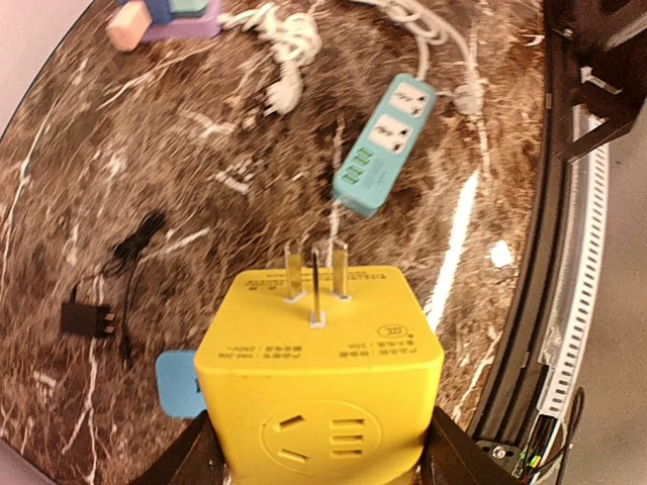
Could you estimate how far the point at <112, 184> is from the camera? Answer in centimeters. 33.9 centimeters
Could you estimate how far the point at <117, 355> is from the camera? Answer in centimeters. 30.7 centimeters
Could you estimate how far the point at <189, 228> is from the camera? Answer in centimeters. 33.2 centimeters
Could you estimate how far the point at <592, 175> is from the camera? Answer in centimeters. 35.5 centimeters
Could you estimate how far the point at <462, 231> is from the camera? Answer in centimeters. 33.8 centimeters
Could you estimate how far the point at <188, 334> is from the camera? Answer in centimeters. 31.4 centimeters
